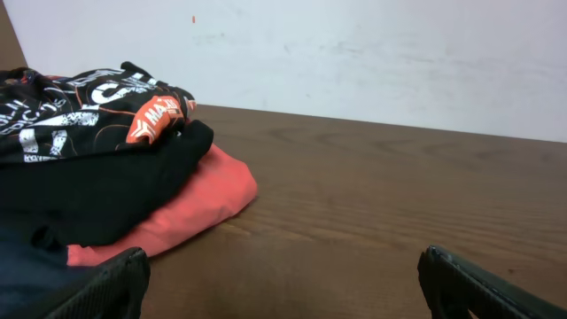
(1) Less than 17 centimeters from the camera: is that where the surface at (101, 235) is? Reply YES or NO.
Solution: NO
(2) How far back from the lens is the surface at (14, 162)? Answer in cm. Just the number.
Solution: 22.4
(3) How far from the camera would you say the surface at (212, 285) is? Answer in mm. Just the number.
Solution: 265
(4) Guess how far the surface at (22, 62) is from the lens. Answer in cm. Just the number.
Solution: 59.1
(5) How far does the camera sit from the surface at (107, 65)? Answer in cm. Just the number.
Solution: 58.9
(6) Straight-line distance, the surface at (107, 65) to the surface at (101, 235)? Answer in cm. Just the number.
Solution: 51.0
